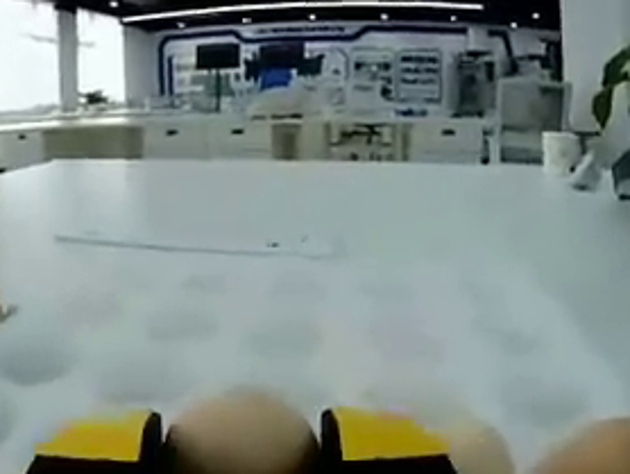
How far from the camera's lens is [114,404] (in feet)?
0.535

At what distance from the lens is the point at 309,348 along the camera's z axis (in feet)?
0.708

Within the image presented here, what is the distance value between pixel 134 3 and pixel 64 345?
6.497 metres

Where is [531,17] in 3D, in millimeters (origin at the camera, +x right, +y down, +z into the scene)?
(3061, -2852, 5546)

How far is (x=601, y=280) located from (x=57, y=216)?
617 millimetres

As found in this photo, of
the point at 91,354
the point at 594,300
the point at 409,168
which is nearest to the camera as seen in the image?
the point at 91,354

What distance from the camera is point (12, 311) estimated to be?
0.730 ft

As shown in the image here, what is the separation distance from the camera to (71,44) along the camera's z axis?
17.161ft

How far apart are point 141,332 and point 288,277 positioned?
0.345ft

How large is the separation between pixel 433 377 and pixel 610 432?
8.4 centimetres

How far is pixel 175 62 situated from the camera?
603.9 cm

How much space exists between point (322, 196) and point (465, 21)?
6.049 m

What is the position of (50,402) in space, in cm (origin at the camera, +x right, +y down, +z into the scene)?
(-9.9, 6.7, 15.7)

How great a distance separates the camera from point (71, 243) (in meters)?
0.451

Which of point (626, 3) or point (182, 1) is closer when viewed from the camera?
point (626, 3)

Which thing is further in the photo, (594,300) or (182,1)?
(182,1)

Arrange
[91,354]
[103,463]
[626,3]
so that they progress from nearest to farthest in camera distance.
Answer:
[103,463]
[91,354]
[626,3]

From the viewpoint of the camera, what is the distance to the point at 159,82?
6.081 metres

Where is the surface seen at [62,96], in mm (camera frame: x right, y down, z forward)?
(-3195, -1767, 5286)

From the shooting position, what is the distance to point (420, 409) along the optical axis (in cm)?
17.0

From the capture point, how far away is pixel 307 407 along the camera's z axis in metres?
0.173

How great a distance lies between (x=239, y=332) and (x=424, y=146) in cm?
258.4
